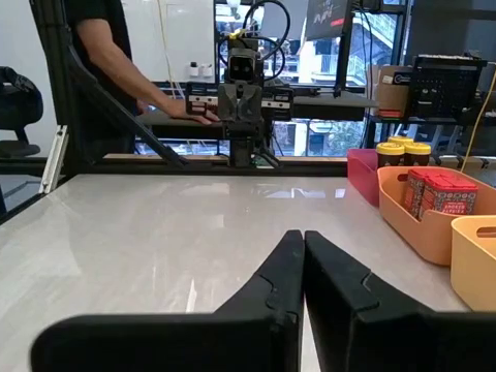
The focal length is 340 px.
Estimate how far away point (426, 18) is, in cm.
337.7
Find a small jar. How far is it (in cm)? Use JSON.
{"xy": [390, 151], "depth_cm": 59.9}
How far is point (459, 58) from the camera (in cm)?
228.5
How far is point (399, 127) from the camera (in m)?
2.909
